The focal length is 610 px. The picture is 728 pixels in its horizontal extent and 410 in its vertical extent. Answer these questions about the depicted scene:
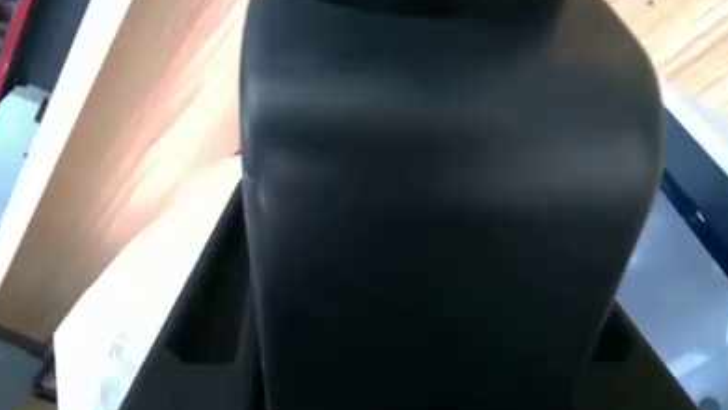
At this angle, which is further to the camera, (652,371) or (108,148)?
(108,148)

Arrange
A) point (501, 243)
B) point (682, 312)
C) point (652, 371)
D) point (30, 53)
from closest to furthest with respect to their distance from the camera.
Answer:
point (501, 243), point (652, 371), point (682, 312), point (30, 53)

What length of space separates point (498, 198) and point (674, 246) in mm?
93

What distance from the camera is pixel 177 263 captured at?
0.409 metres

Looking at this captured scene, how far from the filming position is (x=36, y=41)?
2021 millimetres

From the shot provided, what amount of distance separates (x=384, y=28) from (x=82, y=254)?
0.703 metres

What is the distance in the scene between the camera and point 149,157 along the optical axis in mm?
563

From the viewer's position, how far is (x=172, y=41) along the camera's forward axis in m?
0.467

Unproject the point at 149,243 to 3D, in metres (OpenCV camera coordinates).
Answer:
(-0.141, 0.025, 0.400)

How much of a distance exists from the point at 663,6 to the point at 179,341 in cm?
22.7

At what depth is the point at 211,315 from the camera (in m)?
0.089

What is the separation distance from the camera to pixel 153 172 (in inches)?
22.78

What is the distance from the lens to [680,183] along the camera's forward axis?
130 millimetres

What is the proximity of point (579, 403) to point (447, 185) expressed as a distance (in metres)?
0.043

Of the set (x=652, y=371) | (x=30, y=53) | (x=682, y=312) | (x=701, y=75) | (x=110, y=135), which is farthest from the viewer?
(x=30, y=53)

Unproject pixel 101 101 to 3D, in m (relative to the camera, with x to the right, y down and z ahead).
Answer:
(-0.183, -0.072, 0.421)

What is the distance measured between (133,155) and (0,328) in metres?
0.201

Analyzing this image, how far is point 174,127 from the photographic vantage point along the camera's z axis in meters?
0.537

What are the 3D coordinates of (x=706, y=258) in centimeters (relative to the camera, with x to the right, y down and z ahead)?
(6.7, 1.0, 12.2)

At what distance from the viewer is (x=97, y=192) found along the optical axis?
600 mm

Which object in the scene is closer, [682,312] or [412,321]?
[412,321]

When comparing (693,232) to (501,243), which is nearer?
(501,243)
